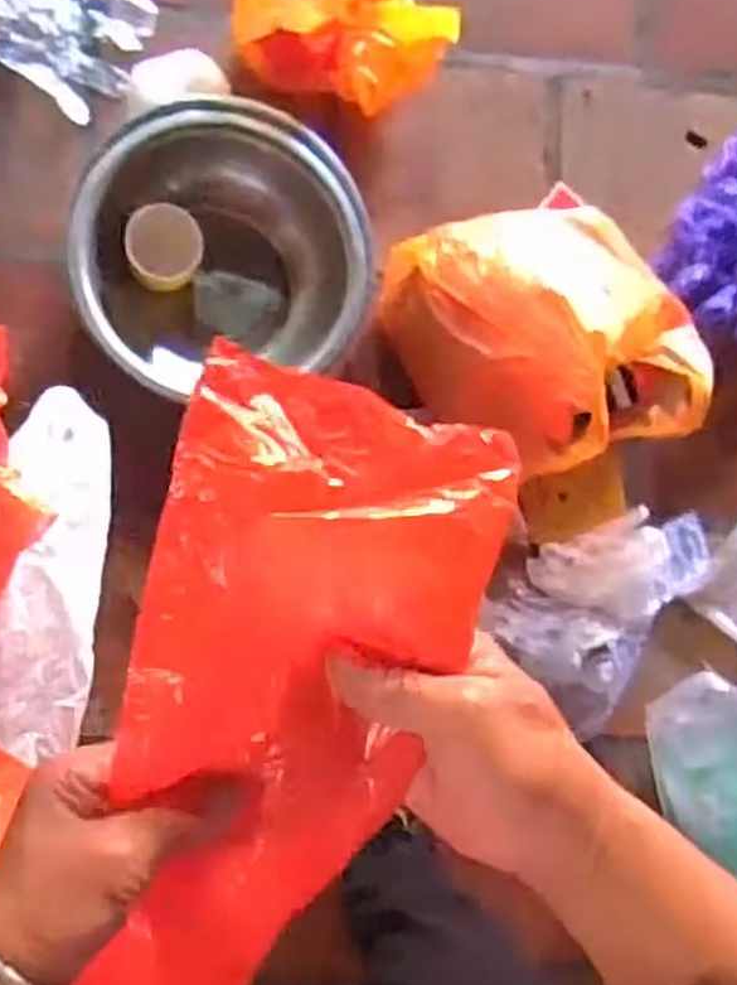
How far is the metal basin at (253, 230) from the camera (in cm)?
111.6
